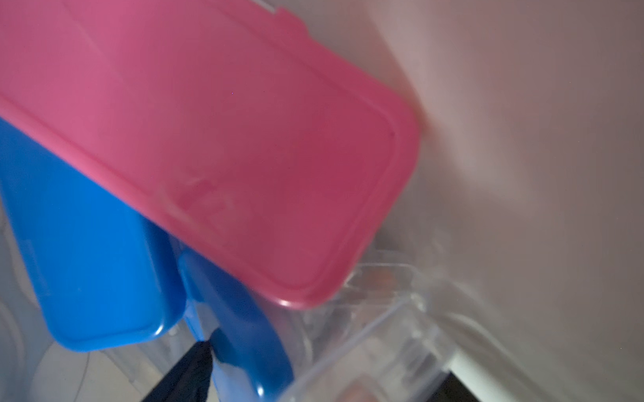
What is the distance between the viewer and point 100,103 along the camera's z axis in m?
0.059

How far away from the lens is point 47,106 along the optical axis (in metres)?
0.058

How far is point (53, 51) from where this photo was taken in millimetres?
59

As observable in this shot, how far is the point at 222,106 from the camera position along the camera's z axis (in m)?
0.061

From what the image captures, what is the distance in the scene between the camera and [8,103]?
0.190ft

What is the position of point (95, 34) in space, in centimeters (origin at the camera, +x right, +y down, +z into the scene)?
(-5.4, -3.7, 6.0)

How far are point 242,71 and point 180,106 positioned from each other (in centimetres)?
1.6

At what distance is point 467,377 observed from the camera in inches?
3.63

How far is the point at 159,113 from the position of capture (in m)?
0.060

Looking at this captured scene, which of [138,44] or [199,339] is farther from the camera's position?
[199,339]

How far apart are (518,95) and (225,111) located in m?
0.060

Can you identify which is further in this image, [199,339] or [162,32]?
[199,339]

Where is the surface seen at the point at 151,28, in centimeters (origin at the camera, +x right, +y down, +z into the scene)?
(-4.1, -3.8, 6.1)

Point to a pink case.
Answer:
(208, 120)

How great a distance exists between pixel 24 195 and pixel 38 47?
4.7 cm

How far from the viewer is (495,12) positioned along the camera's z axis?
0.052 metres

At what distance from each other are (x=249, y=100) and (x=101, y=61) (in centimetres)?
3.7

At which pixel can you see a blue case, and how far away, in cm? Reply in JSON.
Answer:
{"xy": [84, 242], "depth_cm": 7.8}
